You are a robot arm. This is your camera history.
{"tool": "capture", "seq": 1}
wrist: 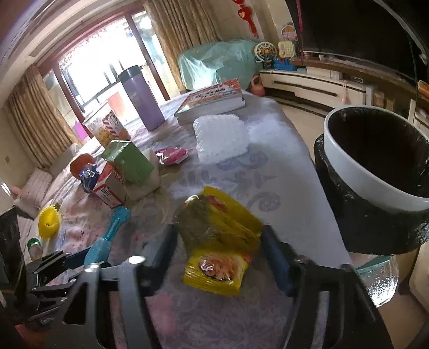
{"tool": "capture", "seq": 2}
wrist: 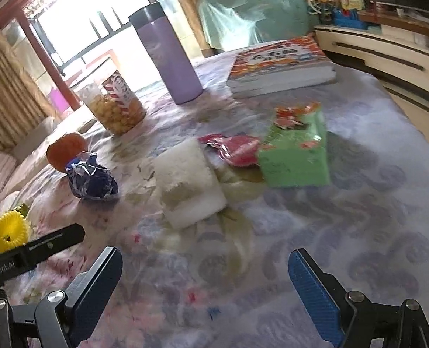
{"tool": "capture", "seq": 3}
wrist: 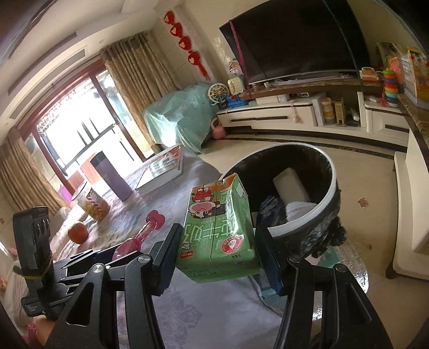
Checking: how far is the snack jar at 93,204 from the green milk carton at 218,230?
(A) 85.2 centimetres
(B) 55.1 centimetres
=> (B) 55.1 centimetres
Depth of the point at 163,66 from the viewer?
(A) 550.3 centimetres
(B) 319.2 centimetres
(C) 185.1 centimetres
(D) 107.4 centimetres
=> (C) 185.1 centimetres
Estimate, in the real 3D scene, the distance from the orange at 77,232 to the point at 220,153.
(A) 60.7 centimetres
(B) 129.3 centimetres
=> (B) 129.3 centimetres
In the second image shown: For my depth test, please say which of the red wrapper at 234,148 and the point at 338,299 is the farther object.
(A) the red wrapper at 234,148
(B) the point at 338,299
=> (A) the red wrapper at 234,148
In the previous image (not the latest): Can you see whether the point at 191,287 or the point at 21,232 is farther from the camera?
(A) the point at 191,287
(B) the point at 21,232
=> (B) the point at 21,232
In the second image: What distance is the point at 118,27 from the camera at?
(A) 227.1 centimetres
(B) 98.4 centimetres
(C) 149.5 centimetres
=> (A) 227.1 centimetres
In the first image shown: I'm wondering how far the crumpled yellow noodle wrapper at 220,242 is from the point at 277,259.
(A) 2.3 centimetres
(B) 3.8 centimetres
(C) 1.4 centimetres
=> (B) 3.8 centimetres
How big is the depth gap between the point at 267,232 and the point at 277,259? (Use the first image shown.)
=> 2.1 centimetres
